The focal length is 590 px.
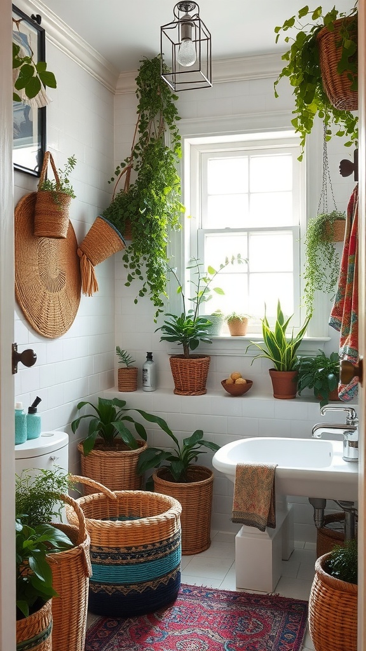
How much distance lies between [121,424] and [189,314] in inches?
36.1

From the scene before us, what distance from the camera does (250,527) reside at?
2.80 meters

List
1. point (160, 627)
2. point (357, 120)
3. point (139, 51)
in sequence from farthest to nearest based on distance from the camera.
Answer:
point (139, 51) → point (160, 627) → point (357, 120)

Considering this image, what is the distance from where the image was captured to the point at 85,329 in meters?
3.57

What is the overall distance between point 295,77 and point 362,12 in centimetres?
54

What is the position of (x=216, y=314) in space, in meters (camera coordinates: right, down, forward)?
(0.22, -0.07, 3.81)

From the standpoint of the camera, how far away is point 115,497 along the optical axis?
2785 mm

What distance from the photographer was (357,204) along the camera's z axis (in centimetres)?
176

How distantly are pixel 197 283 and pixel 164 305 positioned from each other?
0.88ft

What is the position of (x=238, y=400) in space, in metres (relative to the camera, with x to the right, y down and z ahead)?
(0.33, 0.45, 3.53)

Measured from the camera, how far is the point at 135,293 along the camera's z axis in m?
3.98

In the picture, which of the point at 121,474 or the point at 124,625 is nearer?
the point at 124,625

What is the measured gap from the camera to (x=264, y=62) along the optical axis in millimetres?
3627

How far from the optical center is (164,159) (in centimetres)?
370

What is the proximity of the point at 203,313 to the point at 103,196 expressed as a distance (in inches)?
40.2

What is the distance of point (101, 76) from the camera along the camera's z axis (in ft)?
12.2

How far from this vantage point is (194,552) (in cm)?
329

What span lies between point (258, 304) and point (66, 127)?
5.37 ft

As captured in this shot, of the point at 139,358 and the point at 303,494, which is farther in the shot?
the point at 139,358

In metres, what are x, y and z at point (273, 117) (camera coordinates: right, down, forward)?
(0.57, -1.30, 3.65)

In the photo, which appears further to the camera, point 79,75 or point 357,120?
point 79,75

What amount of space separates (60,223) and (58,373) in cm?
85

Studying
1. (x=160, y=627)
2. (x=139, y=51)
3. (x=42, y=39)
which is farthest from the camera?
(x=139, y=51)
